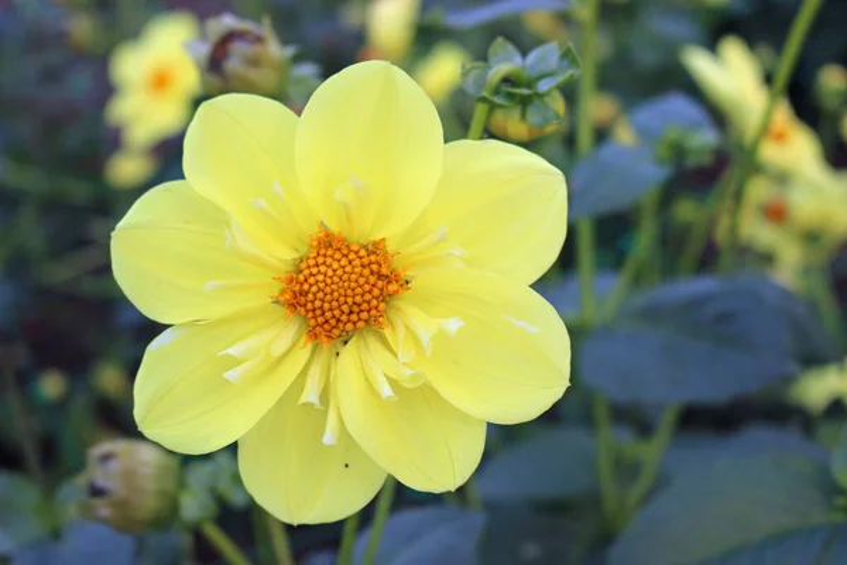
The real width of the flower disc floret near [340, 286] is roughly two centimetres.
The true width of the flower bud near [240, 57] is two centimetres.
The span of the yellow dahlia flower near [345, 294] from edge to edge is seven centimetres.
The distance from the camera to the flower bud near [240, 57] comes out to twenty-six centimetres.
